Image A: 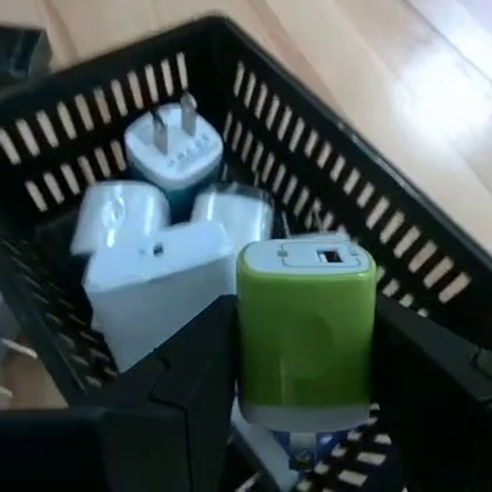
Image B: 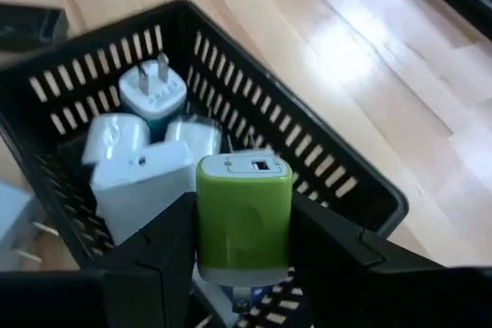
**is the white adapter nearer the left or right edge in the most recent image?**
left

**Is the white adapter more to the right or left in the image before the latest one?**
left

